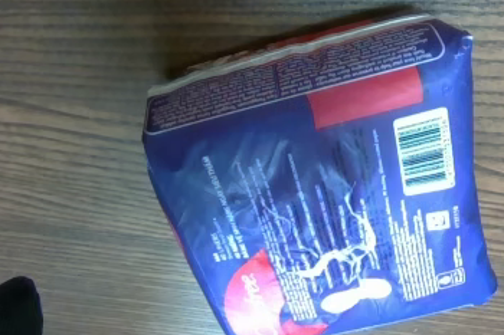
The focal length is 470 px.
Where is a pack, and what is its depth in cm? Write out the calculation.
Position in the image: (307, 137)
Edge pixels: (168, 216), (472, 153)
Size in pixels = √((472 − 168)² + (216 − 153)²) = 310 px
Physical size ≈ 11.4 cm
Distance = focal length × physical size / size in pixels = 470 × 11.4 / 310 = 17.3 cm
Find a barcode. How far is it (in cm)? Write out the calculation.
Position in the image: (422, 130)
Edge pixels: (399, 155), (452, 147)
Size in pixels = √((452 − 399)² + (155 − 147)²) = 54 px
Physical size ≈ 1.9 cm
Distance = focal length × physical size / size in pixels = 470 × 1.9 / 54 = 16.5 cm
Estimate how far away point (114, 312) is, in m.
0.282
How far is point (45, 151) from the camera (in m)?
0.229
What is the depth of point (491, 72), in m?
0.211
